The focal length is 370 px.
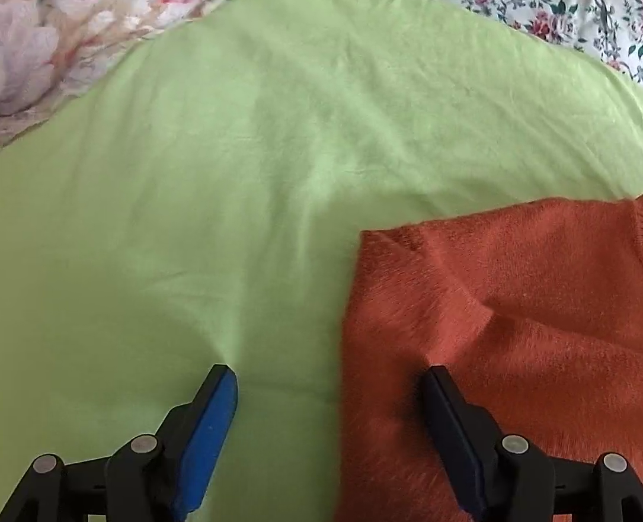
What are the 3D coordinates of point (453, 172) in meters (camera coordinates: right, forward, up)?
(0.069, 0.181, 0.047)

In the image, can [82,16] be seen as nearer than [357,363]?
No

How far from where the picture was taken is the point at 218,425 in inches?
3.74

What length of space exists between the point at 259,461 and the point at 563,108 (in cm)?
29.1

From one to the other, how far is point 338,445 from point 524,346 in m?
0.077

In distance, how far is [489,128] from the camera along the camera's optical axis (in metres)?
0.198

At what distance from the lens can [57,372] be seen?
0.112 metres

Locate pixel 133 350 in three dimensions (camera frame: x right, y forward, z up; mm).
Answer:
(-71, 122, -33)

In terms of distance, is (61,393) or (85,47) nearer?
(61,393)

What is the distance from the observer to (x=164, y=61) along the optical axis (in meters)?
0.228

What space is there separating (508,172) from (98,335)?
218 mm

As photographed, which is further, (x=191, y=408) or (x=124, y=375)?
(x=124, y=375)

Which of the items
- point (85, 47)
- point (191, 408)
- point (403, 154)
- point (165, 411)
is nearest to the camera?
point (191, 408)

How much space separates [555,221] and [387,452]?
0.439 feet

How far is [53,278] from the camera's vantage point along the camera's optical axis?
5.34 inches

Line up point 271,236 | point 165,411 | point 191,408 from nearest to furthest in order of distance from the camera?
point 191,408 < point 165,411 < point 271,236

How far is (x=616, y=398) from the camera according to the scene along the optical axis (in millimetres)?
101

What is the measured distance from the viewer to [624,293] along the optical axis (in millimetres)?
134

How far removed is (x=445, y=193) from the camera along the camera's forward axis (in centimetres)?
17.4

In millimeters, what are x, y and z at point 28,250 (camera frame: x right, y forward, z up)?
(-150, 143, 7)

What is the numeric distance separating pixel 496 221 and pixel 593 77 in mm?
239

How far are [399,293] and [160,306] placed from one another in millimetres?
92

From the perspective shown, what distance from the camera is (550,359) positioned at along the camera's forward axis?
115 mm
